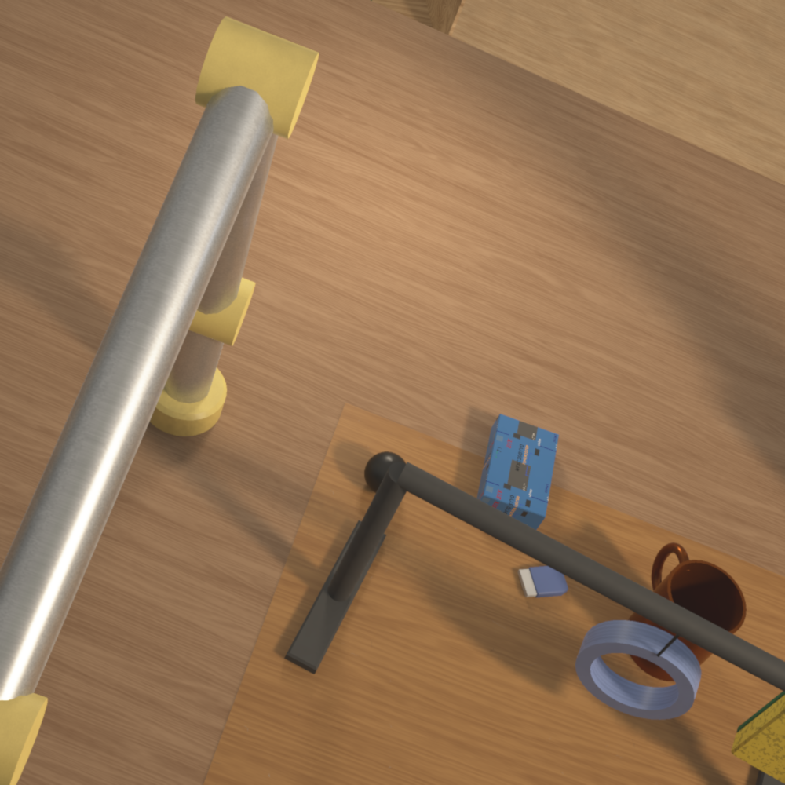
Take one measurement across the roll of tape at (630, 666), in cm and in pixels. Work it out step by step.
Physical span ~ 10.0 cm
Edges: (580, 650), (697, 689)
Span in the image = sqrt((697 - 580)**2 + (689 - 650)**2) = 123 px
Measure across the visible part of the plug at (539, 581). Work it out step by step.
Physical span ~ 4.4 cm
Edges: (521, 583), (564, 579)
Span in the image = sqrt((564 - 521)**2 + (583 - 579)**2) = 43 px
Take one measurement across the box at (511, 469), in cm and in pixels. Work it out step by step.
Physical span ~ 7.0 cm
Edges: (483, 464), (551, 478)
Span in the image = sqrt((551 - 483)**2 + (478 - 464)**2) = 69 px
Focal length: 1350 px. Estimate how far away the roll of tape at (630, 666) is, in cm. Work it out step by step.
Distance from the camera = focal length * physical span / span in the image = 1350 * 10.0 / 123 = 109.8 cm
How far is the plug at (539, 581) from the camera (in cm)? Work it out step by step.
Distance from the camera = focal length * physical span / span in the image = 1350 * 4.4 / 43 = 138.1 cm
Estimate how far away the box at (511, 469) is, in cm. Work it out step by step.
Distance from the camera = focal length * physical span / span in the image = 1350 * 7.0 / 69 = 137.0 cm
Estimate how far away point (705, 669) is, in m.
1.292
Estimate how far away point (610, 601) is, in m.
1.307
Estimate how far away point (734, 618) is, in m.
1.238
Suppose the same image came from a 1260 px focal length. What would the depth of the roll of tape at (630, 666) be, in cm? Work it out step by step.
Distance from the camera = focal length * physical span / span in the image = 1260 * 10.0 / 123 = 102.4 cm
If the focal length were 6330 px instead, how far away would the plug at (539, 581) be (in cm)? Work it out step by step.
Distance from the camera = focal length * physical span / span in the image = 6330 * 4.4 / 43 = 647.7 cm
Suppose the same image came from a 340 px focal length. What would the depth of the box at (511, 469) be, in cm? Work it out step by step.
Distance from the camera = focal length * physical span / span in the image = 340 * 7.0 / 69 = 34.5 cm
